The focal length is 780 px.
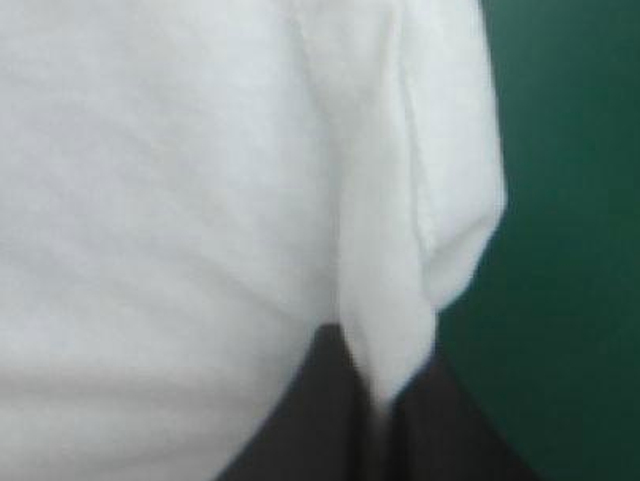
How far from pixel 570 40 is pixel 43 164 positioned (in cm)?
8.4

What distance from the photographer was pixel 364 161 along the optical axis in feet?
0.392

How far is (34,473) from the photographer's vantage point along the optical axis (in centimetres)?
13.3

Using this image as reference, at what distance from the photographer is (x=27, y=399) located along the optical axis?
5.11 inches

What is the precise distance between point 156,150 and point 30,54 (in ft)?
0.077

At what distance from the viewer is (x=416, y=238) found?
119 mm

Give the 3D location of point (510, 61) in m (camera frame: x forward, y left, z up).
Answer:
(0.118, -0.029, 0.028)

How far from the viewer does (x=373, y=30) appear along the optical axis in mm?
115

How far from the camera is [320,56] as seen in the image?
0.390 feet

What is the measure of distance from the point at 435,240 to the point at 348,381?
0.107 feet

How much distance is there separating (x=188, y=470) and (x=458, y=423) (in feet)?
0.202

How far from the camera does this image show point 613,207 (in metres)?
0.127

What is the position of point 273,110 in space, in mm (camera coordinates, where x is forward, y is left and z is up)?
(121, 7, 20)

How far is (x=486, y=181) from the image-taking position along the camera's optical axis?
0.403ft
